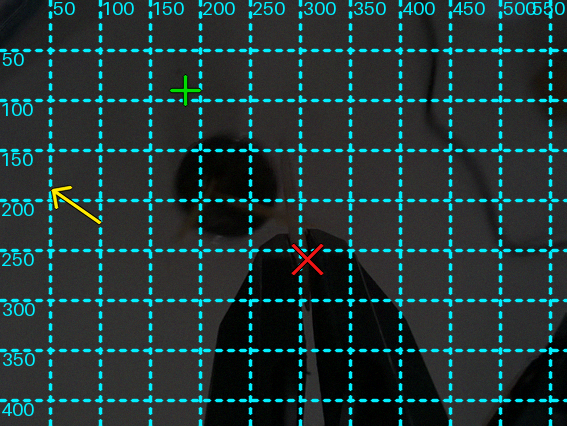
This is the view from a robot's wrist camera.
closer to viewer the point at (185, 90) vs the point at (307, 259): The point at (307, 259)
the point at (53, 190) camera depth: 0.246 m
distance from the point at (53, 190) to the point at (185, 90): 0.123 m
